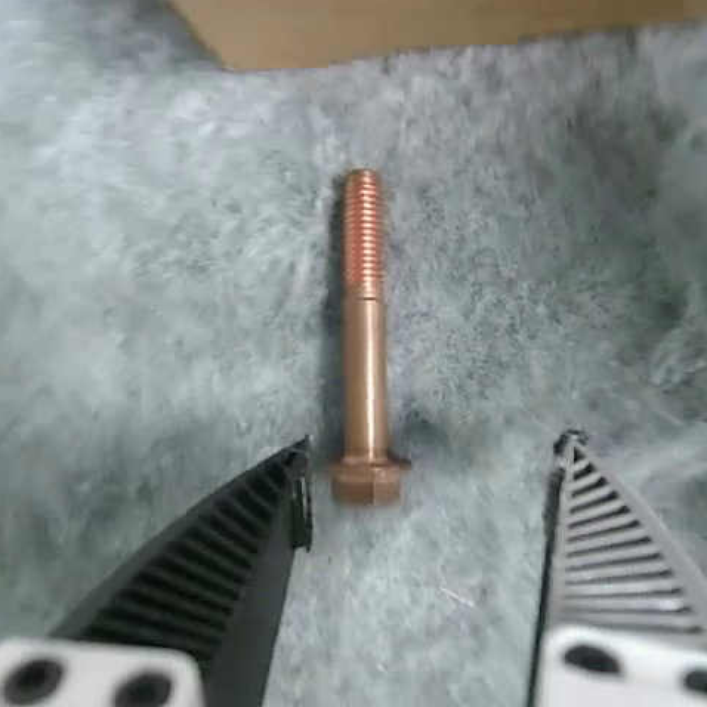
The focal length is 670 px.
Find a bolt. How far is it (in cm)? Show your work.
Position in the image: (366, 337)
Endpoints: (368, 502), (380, 182)
Size in pixels = sqrt((380 - 368)**2 + (502 - 182)**2) = 320 px
Physical size ~ 6.9 cm
Distance = focal length * physical size / size in pixels = 670 * 6.9 / 320 = 14.4 cm
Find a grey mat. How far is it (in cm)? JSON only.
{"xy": [58, 324], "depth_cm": 16.5}
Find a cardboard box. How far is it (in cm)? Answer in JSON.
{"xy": [471, 27], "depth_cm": 14.4}
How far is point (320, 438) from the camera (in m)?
0.154
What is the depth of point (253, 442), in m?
0.157
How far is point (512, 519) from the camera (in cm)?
14.8
